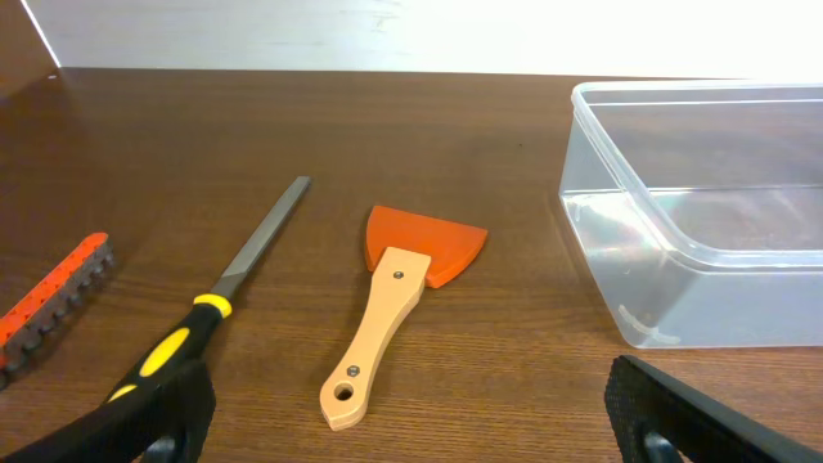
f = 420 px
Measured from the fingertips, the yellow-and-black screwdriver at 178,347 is 0.204 m away.
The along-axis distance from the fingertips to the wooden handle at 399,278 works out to 0.172 m.
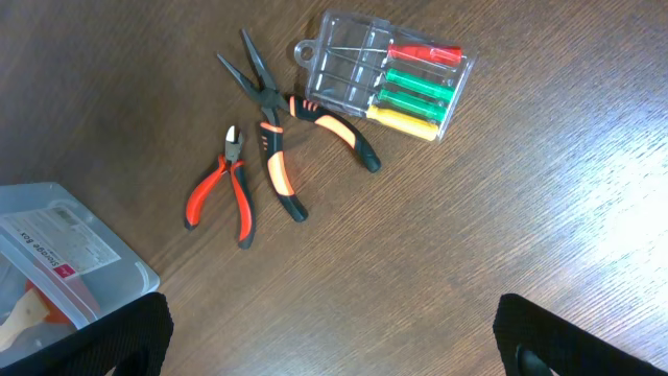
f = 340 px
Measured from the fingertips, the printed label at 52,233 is 0.328 m away.
